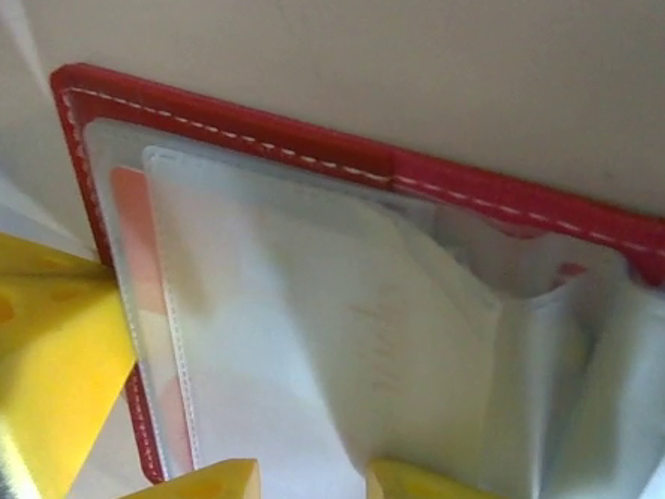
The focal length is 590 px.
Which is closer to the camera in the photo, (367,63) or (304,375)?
(367,63)

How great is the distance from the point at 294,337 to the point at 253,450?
0.113 ft

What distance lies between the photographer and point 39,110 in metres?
0.100

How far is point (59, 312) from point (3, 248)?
0.023 meters

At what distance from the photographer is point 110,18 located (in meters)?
0.080

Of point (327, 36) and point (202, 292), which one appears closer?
point (327, 36)

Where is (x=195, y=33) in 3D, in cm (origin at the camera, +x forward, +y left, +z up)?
(7.4, 1.7, 2.7)

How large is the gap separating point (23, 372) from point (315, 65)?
0.192ft

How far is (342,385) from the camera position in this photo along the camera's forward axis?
88 millimetres

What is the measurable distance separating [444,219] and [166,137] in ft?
0.137

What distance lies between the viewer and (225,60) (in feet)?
0.241

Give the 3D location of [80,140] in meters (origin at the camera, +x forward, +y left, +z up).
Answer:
(0.096, 0.042, 0.018)

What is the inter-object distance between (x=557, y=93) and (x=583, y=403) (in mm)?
35

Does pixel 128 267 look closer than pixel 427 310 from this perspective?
No

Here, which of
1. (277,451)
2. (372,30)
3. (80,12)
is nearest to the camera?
(372,30)

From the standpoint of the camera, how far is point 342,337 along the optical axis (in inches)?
3.28

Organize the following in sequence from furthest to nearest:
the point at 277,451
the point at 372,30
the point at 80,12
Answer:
the point at 277,451 > the point at 80,12 > the point at 372,30

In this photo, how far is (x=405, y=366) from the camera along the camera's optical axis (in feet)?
0.260

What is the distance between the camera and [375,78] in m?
0.064

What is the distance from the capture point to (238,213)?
82 millimetres

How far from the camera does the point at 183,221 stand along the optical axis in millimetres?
89

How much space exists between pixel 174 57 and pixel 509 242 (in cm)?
4.9

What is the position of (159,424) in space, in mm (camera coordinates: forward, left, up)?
(125, 38, -38)
